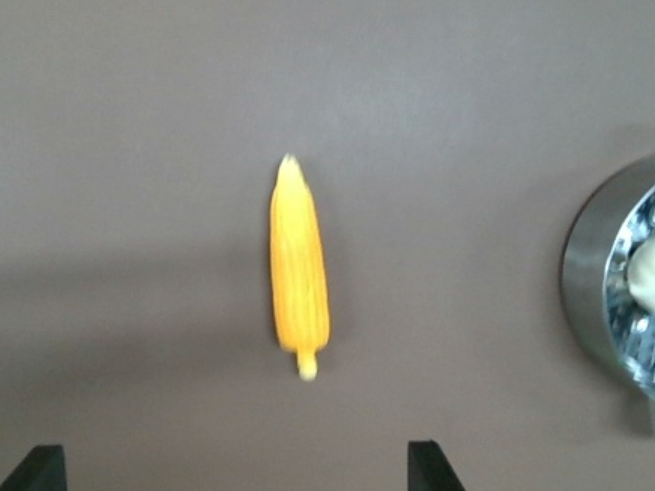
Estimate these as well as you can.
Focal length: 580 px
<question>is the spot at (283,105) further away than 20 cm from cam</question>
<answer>yes</answer>
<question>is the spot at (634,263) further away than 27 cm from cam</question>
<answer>yes</answer>
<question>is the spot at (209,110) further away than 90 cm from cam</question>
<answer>no</answer>
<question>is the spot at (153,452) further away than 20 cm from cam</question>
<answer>yes</answer>
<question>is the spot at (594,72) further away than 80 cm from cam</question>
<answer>no</answer>
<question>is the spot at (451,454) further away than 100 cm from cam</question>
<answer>no</answer>
